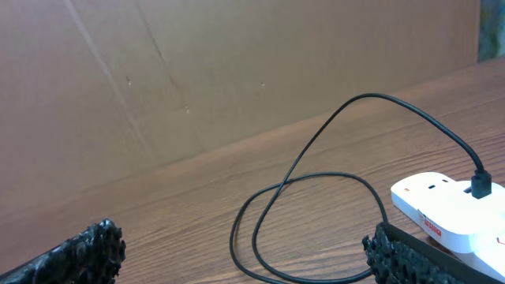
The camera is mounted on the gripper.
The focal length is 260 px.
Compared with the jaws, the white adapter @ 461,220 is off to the right.
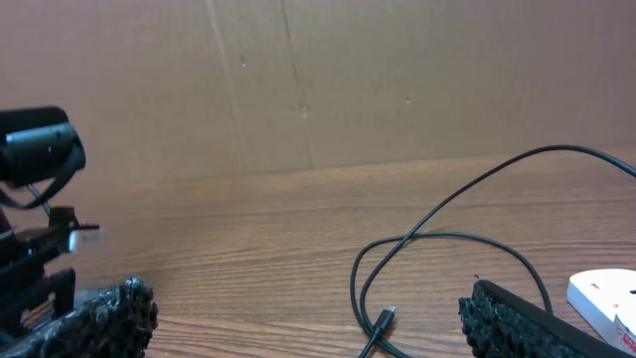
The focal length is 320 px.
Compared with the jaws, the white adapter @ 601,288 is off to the right.
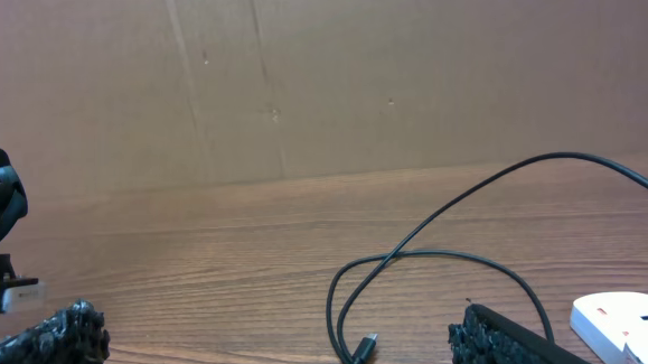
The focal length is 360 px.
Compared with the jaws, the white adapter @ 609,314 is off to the right.
